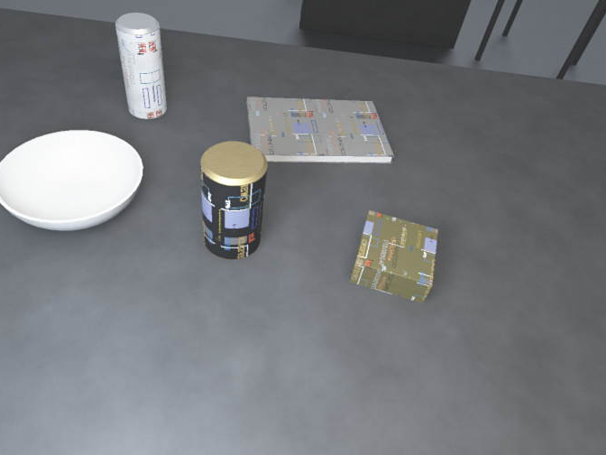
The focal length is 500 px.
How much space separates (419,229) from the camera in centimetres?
58.5

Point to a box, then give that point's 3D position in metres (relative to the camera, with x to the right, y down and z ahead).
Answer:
(396, 256), at (0.104, 0.032, 0.552)

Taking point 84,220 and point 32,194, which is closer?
point 84,220

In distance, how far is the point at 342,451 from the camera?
43.9 cm

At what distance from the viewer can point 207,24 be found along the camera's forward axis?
230.9 cm

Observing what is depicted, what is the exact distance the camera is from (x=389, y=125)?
0.785 metres

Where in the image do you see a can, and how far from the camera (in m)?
(233,199), 0.492 m

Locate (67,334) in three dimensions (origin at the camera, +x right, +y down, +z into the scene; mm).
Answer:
(-225, 102, 482)

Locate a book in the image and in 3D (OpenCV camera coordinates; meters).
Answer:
(317, 131), at (0.022, -0.140, 0.728)

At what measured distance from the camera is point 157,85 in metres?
0.684

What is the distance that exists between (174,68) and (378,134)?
351 mm

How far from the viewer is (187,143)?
693 millimetres

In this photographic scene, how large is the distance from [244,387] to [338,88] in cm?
54.6

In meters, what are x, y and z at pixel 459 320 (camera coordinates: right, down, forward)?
(0.173, 0.102, 0.549)

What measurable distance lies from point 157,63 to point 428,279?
0.444m

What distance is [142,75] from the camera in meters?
0.661

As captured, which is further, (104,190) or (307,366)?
(104,190)

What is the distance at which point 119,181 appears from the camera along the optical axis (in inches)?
24.17

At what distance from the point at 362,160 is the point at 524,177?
0.812 ft

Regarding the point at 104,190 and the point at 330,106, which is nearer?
the point at 104,190
